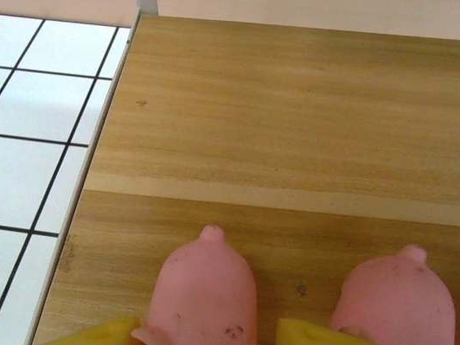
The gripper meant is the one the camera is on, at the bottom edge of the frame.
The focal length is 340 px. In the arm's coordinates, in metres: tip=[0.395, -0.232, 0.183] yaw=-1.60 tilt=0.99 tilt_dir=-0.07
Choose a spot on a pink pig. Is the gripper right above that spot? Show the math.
Pink pig: at (203, 321)
Going straight down, the gripper lands at: (208, 334)
Offset right in the picture ≈ -0.001 m
Offset up in the picture ≈ 0.001 m
Picture right, in the arm's axes = (cos(yaw), sin(yaw)) = (cos(-1.60), sin(-1.60)) = (-0.029, -1.000)
Picture up, in the arm's axes = (-sin(yaw), cos(yaw)) = (1.000, -0.029)
Move = offset right · picture right + offset up · picture up = -0.001 · (-0.029, -1.000) + 0.001 · (1.000, -0.029) = (0.001, 0.001) m
Target = tip + move = (0.395, -0.232) + (0.001, 0.001) = (0.396, -0.231) m
Length of the move = √(0.001² + 0.001²) = 0.001 m
Lined up (within 0.02 m)? 0.001 < 0.02, so yes
